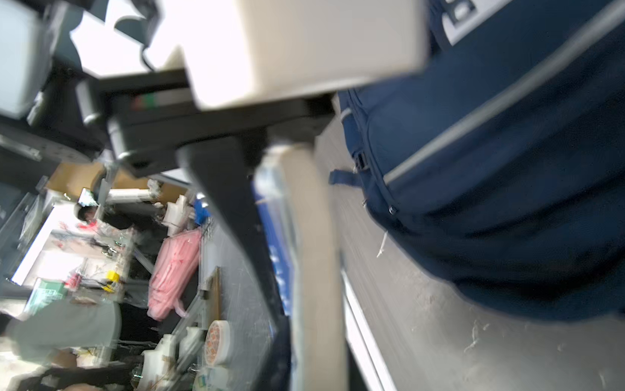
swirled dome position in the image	Swirled dome not visible
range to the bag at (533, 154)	7.4 inches
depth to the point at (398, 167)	10.1 inches
